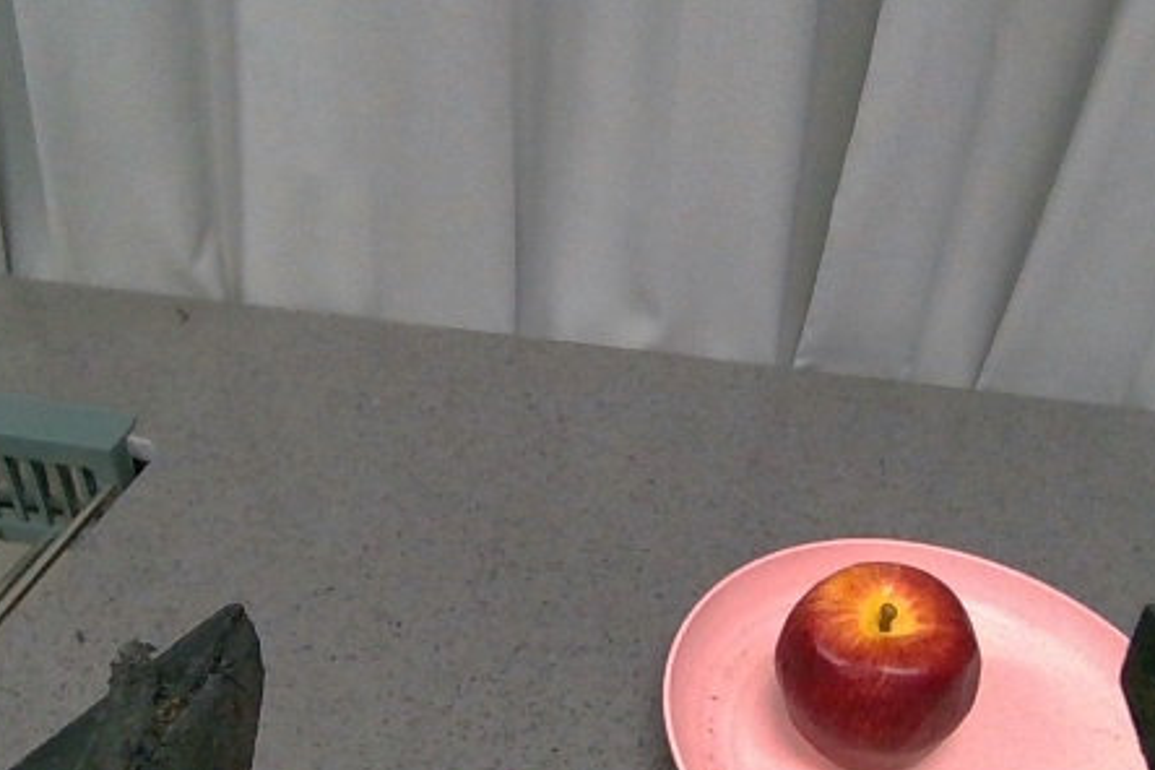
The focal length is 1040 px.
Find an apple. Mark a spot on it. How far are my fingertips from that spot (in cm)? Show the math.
Where the fingertips would meet: at (691, 638), depth ≈ 10.2 cm
Apple: at (875, 656), depth ≈ 39.8 cm
Ahead = object depth - fingertip depth = 39.8 - 10.2 = 29.6 cm
Right of the fingertips ≈ 10.1 cm
Down from the fingertips ≈ 6.1 cm
Straight-line distance = sqrt(ahead^2 + right^2 + down^2) = sqrt(29.6^2 + 10.1^2 + 6.1^2) = 31.9 cm
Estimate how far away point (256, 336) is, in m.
0.746
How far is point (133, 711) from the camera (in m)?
0.080
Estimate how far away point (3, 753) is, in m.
0.433
